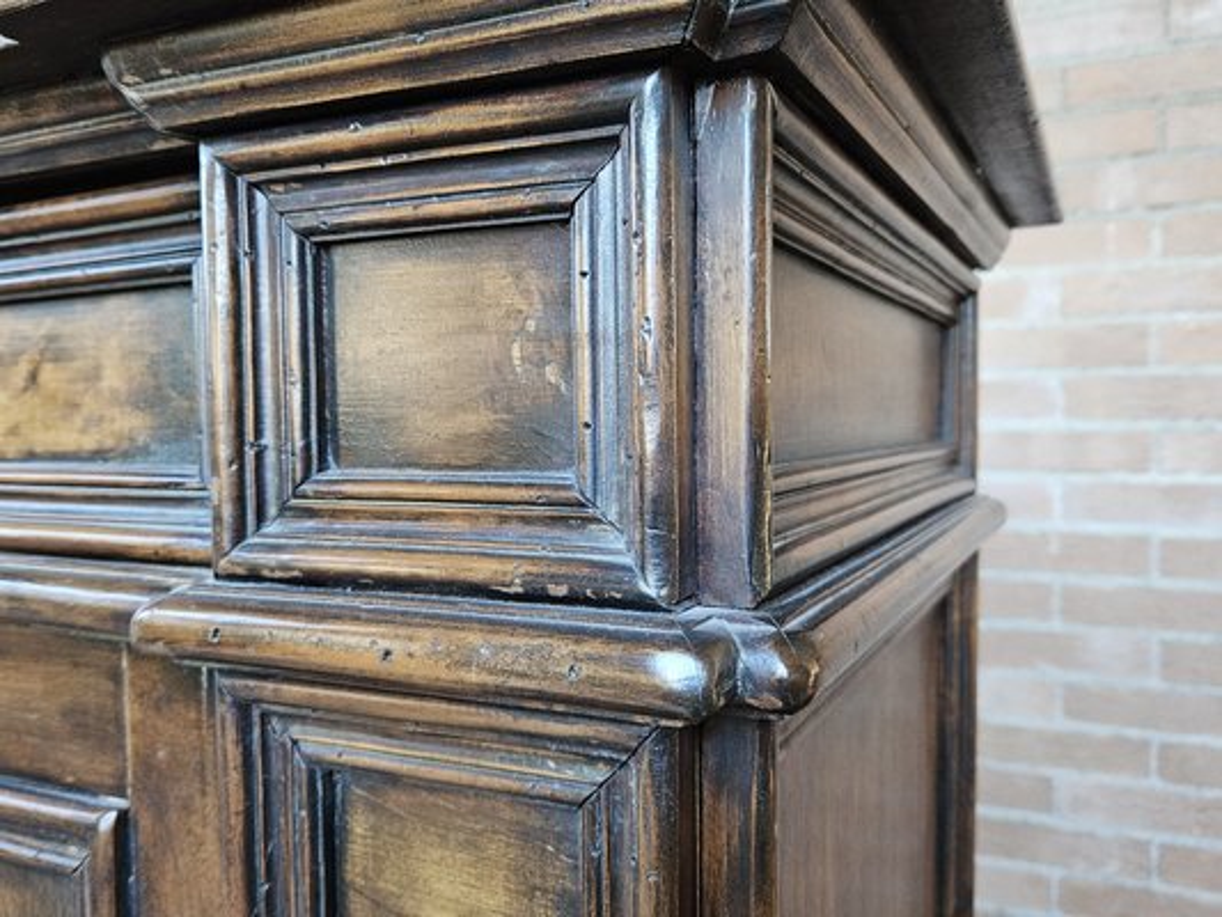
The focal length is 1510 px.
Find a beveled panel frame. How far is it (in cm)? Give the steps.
Pixel: (739, 328)
Edges: (766, 81), (821, 567)
Apparent size = √((821 - 766)² + (567 - 81)²) = 489 px
Actual size ≈ 17.0 cm
Distance = focal length × actual size / apparent size = 1510 × 17.0 / 489 = 52.5 cm
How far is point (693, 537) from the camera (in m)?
0.50
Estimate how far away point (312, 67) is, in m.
0.51
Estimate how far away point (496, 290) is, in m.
0.52
